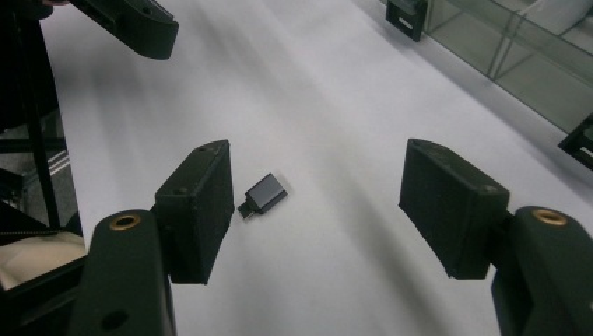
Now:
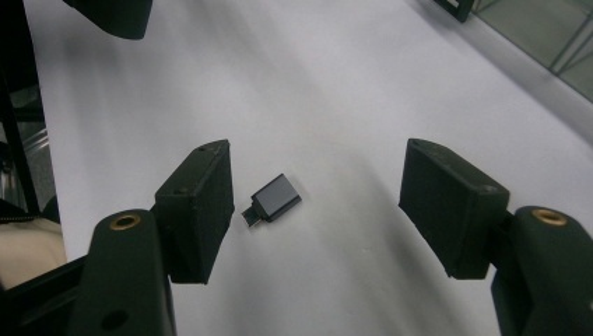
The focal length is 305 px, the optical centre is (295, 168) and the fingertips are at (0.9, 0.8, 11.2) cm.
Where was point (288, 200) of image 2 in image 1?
[276, 194]
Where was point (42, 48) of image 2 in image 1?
[67, 78]
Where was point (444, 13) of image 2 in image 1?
[401, 34]
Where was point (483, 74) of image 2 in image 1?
[436, 83]
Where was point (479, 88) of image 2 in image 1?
[432, 95]
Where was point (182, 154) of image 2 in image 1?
[185, 156]
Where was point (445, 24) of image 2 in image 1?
[403, 43]
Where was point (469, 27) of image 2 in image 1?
[423, 44]
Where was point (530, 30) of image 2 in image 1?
[468, 45]
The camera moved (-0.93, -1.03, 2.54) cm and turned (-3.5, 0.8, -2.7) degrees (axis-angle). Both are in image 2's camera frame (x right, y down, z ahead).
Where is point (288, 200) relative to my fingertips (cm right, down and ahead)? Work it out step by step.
Match in image 1: (276, 194)
Lens distortion: small
With the camera's turn undone = (276, 194) rotated by (3.5, -0.8, 2.7) degrees = (271, 174)
Disparity in y = 174 - 200 = -26 px
Pixels from centre = 174 - 168 = 6 px
Depth = (focal length * move down - pixels from centre * move ahead) / disparity = (305 * (-1.03) - 6 * 2.54) / (-26) = (-314.15 - 15.24) / (-26) = -329.39 / (-26) = 12.7 cm
Right of the camera = (x - centre x) * depth / focal length = (288 - 295) * 12.7 / 305 = -0.3 cm
Down from the camera = (y - centre y) * depth / focal length = (200 - 168) * 12.7 / 305 = 1.3 cm
From the fingertips = (right, down, depth) - fingertips = (-0.3, 1.3, 12.7) - (0.9, 0.8, 11.2) = (-1.2, 0.5, 1.5) cm
Between the fingers? maybe
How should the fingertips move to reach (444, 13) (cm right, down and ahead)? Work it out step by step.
Match in image 1: (401, 34)
Lens distortion: small
With the camera's turn undone = (401, 34) rotated by (3.5, -0.8, 2.7) degrees = (406, 17)
Disparity in x = 406 - 444 = -38 px
Pixels from centre = 406 - 295 = 111 px
Depth = (focal length * move right - pixels from centre * move ahead) / disparity = (305 * (-0.93) - 111 * 2.54) / (-38) = (-283.65 - 281.94) / (-38) = -565.59 / (-38) = 14.9 cm
Right of the camera: about 7.4 cm
Down from the camera: about -7.7 cm
From the fingertips = (right, down, depth) - fingertips = (7.4, -7.7, 14.9) - (0.9, 0.8, 11.2) = (6.5, -8.5, 3.7) cm
Between the fingers? no
